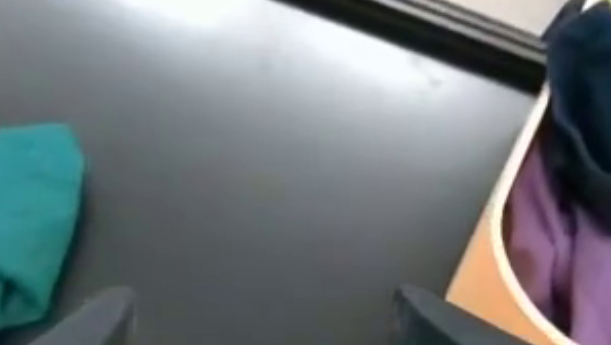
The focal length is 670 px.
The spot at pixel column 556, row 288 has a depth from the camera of 32.2 centimeters.
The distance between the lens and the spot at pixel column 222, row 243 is 38.0 centimeters.
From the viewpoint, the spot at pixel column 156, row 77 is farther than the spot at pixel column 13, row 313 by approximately 12.8 centimeters.
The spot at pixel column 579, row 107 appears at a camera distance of 31.6 centimeters.
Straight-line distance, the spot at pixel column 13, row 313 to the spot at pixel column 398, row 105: 28.0 centimeters.
